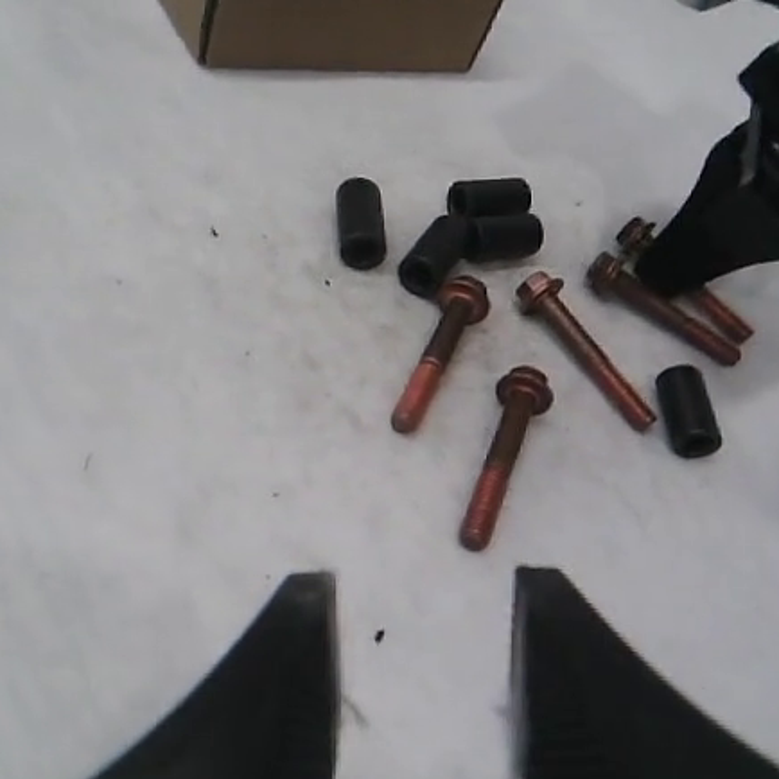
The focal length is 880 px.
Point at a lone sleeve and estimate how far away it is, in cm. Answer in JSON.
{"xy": [688, 410], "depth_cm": 30.7}
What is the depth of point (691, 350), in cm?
35.0
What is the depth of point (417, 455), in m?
0.266
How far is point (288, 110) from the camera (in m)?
0.343
